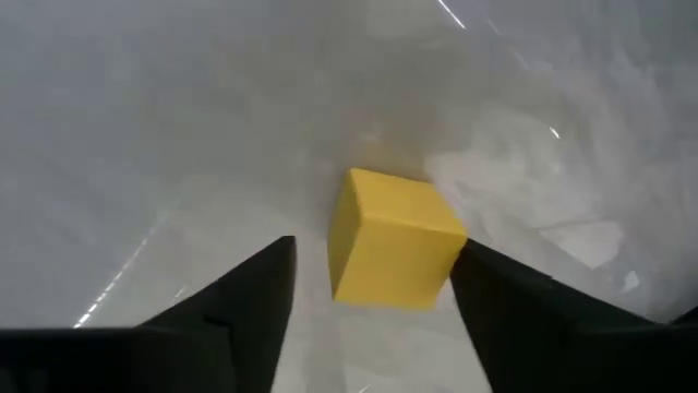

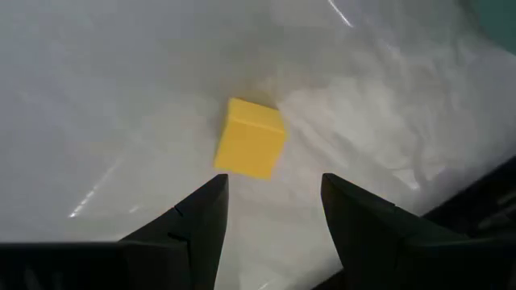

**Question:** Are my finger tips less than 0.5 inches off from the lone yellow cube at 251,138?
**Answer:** No

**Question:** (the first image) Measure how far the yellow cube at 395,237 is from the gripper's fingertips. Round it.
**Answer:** 1 inch

